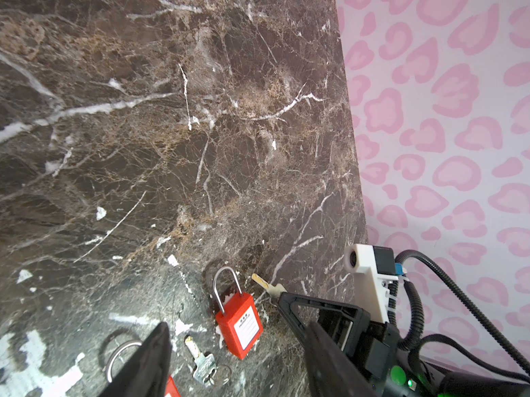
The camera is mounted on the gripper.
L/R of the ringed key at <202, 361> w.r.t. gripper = left
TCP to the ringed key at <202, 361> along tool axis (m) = 0.072
